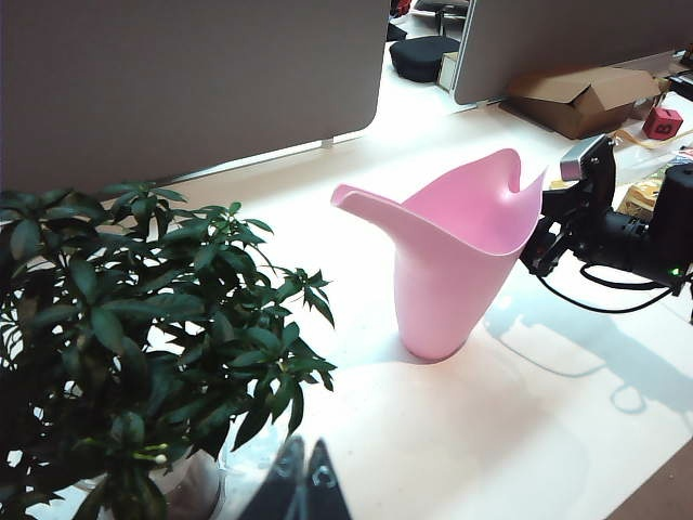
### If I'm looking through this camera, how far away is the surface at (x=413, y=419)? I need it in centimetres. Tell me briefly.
The depth of the surface at (x=413, y=419) is 52.3 centimetres.

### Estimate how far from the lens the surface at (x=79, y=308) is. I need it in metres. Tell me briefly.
Looking through the camera, the surface at (x=79, y=308) is about 0.197 metres away.

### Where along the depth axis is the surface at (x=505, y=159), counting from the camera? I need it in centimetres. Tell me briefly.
The camera sees the surface at (x=505, y=159) at a depth of 54.6 centimetres.

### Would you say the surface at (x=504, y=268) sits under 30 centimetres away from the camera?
no

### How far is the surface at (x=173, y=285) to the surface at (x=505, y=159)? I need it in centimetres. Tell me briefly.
The estimated distance from the surface at (x=505, y=159) to the surface at (x=173, y=285) is 41.3 centimetres.

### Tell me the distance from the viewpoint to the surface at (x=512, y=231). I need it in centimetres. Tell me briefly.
Along the camera's viewing axis, the surface at (x=512, y=231) is 52.0 centimetres out.

